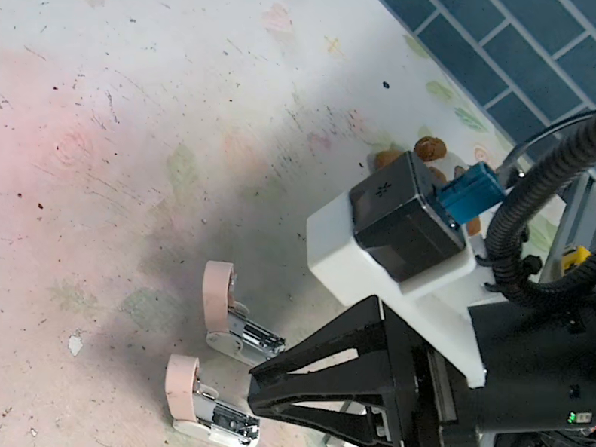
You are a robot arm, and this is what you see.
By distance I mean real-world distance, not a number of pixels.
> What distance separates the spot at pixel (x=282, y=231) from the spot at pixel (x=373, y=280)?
approximately 25 cm
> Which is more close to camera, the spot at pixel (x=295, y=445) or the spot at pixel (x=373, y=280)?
the spot at pixel (x=373, y=280)
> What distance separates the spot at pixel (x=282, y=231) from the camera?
approximately 45 cm
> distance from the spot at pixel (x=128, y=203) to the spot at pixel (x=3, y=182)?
approximately 9 cm
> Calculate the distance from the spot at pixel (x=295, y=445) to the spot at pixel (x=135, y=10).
approximately 36 cm
